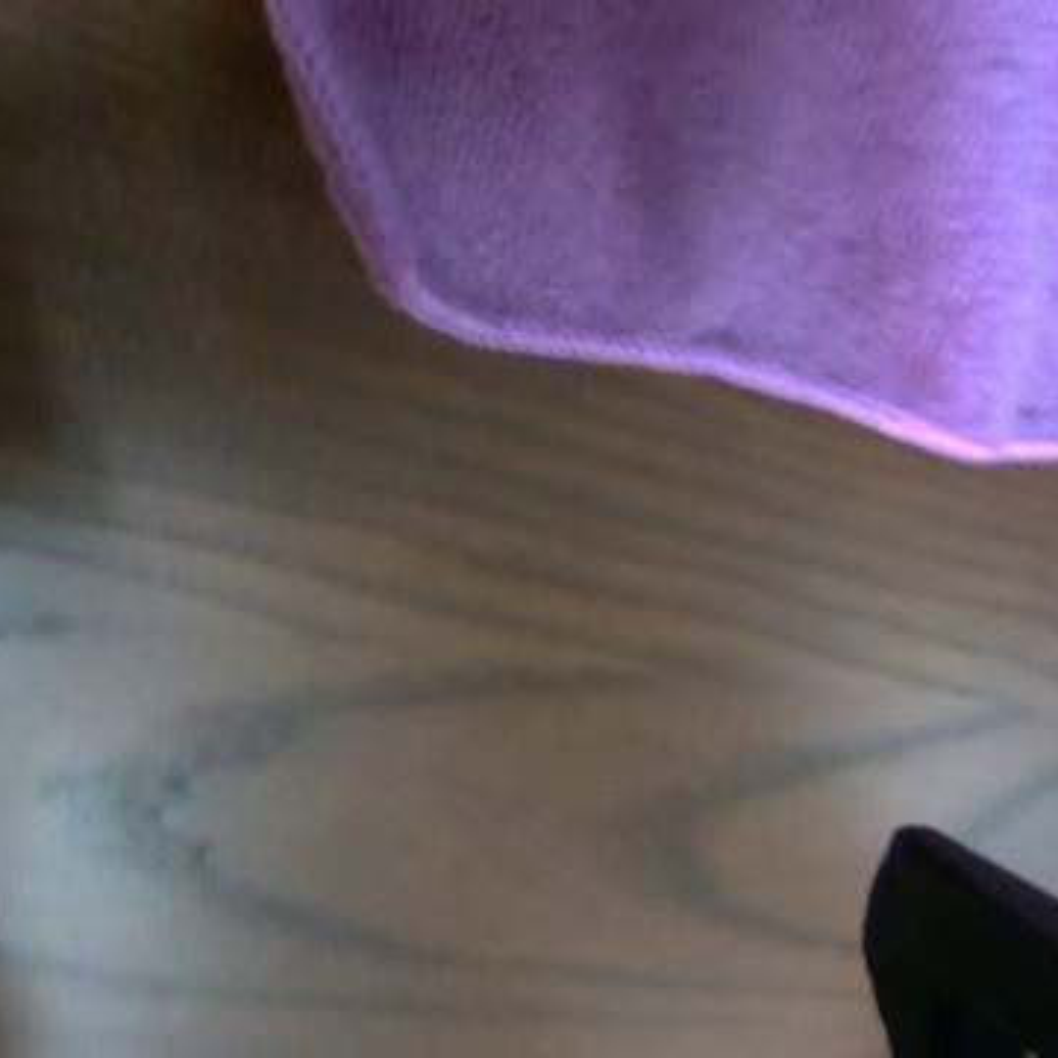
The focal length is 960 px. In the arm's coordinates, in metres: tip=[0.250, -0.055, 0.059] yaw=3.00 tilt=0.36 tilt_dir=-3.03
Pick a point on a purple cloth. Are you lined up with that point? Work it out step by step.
Purple cloth: at (959, 218)
Spot straight below the gripper: (265, 590)
Error right in the picture ≈ 0.115 m
Error up in the picture ≈ 0.058 m
Picture right, in the arm's axes = (cos(yaw), sin(yaw)) = (cos(3.00), sin(3.00)) = (-0.990, 0.141)
Picture up, in the arm's axes = (-sin(yaw), cos(yaw)) = (-0.141, -0.990)
Move = error right × picture right + error up × picture up = 0.115 × (-0.990, 0.141) + 0.058 × (-0.141, -0.990) = (-0.122, -0.041) m
Target = tip + move = (0.250, -0.055) + (-0.122, -0.041) = (0.128, -0.096) m
Length of the move = √((-0.122)² + (-0.041)²) = 0.129 m
Lined up (within 0.02 m)? 0.129 ≥ 0.02, so no
